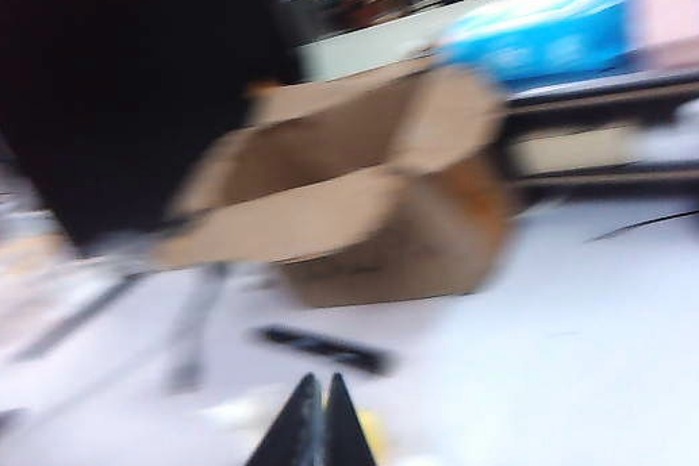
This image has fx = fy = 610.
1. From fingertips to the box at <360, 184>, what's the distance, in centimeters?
30.0
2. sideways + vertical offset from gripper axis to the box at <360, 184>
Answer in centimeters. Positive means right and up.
[-1.2, -14.8]
